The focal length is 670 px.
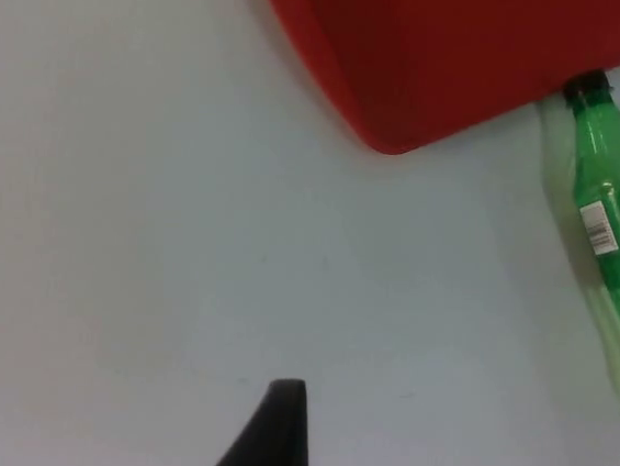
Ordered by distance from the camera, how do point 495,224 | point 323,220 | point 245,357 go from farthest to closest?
1. point 495,224
2. point 323,220
3. point 245,357

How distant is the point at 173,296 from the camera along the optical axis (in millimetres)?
399

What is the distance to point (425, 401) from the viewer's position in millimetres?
420

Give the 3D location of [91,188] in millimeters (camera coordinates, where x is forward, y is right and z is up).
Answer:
(402, -128, 26)

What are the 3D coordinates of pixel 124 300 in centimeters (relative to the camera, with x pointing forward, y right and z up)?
(39.2, -10.7, -3.9)

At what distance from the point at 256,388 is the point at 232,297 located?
5.6cm

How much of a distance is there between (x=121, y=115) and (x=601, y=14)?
0.363 metres

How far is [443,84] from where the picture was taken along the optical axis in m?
0.467

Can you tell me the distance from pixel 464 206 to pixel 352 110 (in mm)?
101

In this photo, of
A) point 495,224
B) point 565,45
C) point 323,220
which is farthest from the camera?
point 565,45

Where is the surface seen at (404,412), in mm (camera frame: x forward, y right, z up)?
(415, 58, -111)

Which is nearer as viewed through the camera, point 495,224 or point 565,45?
point 495,224

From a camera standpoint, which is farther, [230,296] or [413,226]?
[413,226]

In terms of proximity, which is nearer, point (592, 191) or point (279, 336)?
point (279, 336)

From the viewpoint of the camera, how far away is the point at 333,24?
0.453 m

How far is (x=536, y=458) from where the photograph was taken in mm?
428

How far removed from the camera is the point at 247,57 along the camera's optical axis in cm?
44.3

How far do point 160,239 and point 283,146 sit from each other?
98 mm

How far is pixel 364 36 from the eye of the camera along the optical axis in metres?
0.461

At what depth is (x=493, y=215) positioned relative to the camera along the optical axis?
0.460m

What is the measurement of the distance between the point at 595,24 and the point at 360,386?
1.072ft

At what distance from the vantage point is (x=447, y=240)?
1.468ft

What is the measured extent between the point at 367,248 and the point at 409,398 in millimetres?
97
